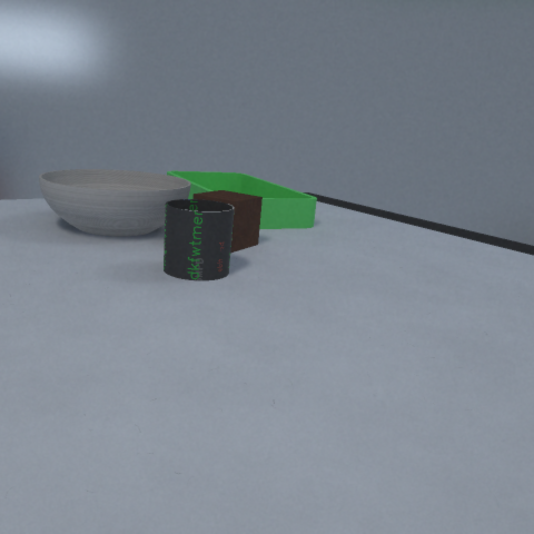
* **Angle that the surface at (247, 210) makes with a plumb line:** 0°
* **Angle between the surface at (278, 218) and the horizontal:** 90°
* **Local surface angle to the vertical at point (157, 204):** 16°
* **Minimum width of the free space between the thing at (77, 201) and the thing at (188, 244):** 6 cm
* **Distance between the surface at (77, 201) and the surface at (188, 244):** 14 cm
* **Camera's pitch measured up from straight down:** 74°
